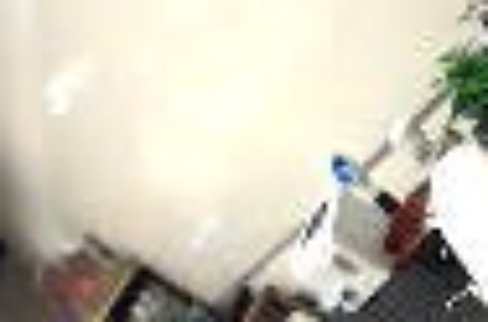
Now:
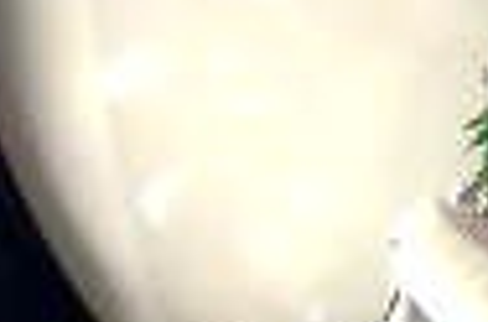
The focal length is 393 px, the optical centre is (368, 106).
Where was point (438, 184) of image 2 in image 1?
[376, 113]
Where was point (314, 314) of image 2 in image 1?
[210, 224]
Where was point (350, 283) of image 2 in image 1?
[263, 198]
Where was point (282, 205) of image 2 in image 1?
[213, 111]
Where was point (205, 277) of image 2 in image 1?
[112, 178]
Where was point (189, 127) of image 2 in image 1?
[127, 15]
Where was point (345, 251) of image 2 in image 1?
[269, 167]
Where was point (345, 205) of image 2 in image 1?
[280, 120]
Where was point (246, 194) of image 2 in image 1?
[175, 95]
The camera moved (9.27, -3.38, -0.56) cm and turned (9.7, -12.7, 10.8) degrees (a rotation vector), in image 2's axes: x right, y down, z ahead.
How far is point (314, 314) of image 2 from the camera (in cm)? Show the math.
Match in image 1: (210, 224)
Lens distortion: too large to triangulate
Depth by eye ≈ 153.9 cm
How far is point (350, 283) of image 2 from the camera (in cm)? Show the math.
Match in image 1: (263, 198)
Lens distortion: too large to triangulate
Depth by eye ≈ 131.8 cm
